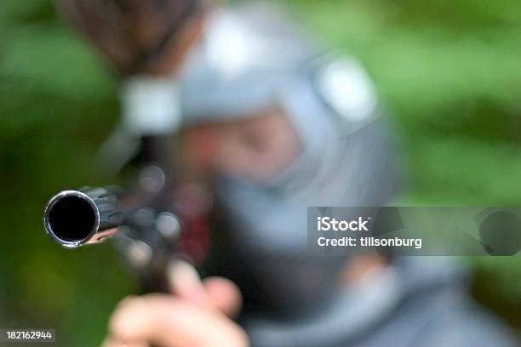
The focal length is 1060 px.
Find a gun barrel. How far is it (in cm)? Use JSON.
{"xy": [82, 216], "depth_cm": 44.8}
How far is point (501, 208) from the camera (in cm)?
64.0
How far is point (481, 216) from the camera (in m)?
0.64
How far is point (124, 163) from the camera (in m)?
0.67
